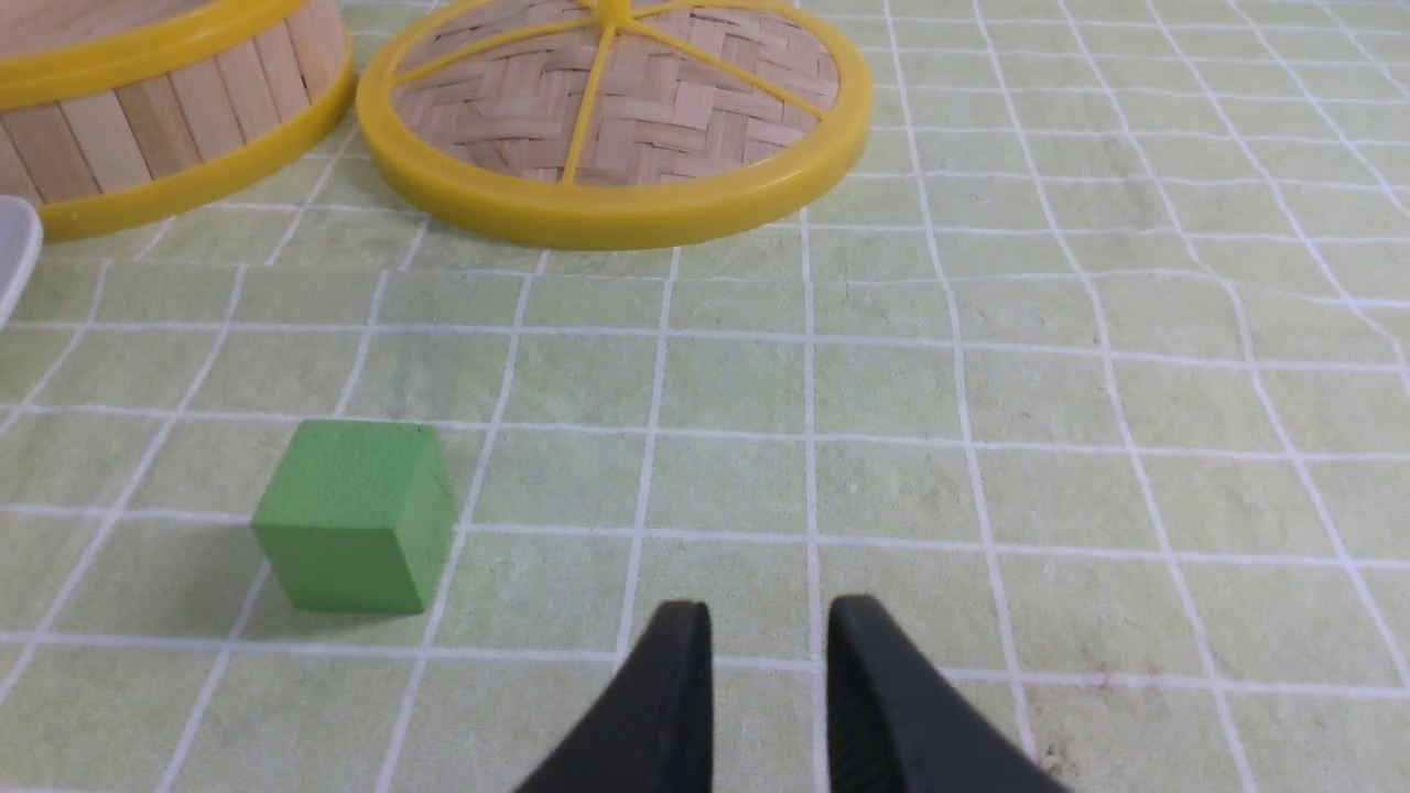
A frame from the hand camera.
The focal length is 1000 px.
The breadth of the small green cube at pixel (353, 511) is about 5 centimetres.
